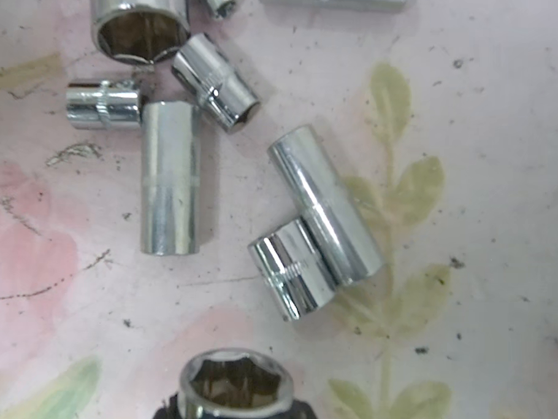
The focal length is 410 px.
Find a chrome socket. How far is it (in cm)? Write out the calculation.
Pixel: (203, 67)
Edges: (183, 46), (245, 121)
Span in the image = sqrt((245 - 183)**2 + (121 - 46)**2) = 97 px
True span ~ 3.0 cm
Distance = focal length * true span / span in the image = 410 * 3.0 / 97 = 12.7 cm
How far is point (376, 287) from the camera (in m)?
0.14
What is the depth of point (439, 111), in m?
0.14
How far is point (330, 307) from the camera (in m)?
0.14
